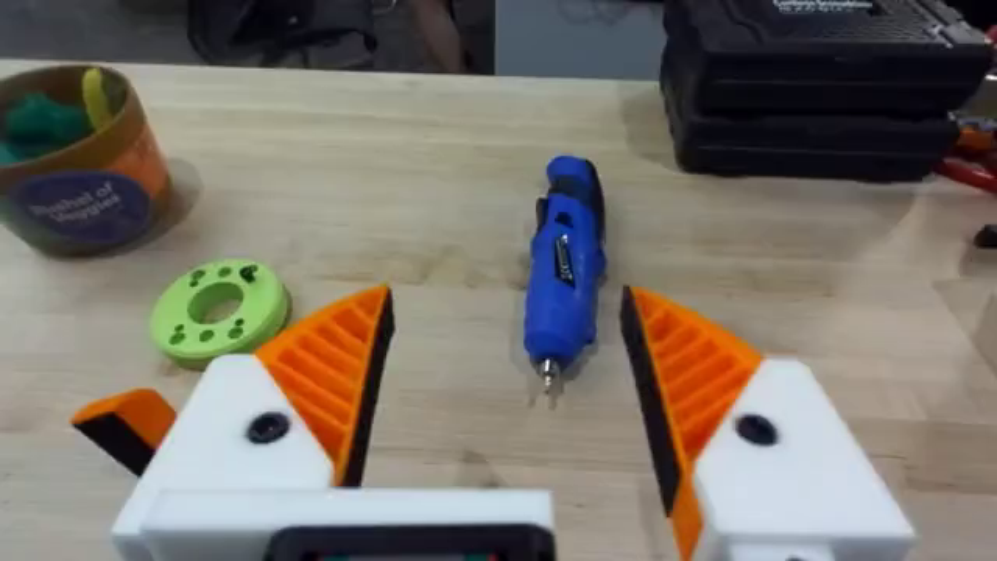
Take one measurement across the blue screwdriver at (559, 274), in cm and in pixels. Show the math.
Physical size ≈ 5.1 cm
Edge pixels: (530, 272), (600, 278)
Size in pixels = sqrt((600 - 530)^2 + (278 - 272)^2) = 70 px
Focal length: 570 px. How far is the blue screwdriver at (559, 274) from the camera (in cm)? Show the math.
Distance = focal length * physical size / size in pixels = 570 * 5.1 / 70 = 41.5 cm
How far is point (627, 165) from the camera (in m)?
0.538
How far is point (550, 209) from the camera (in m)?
0.447
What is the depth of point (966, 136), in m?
0.522
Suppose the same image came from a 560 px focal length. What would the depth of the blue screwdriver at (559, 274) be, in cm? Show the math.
Distance = focal length * physical size / size in pixels = 560 * 5.1 / 70 = 40.8 cm
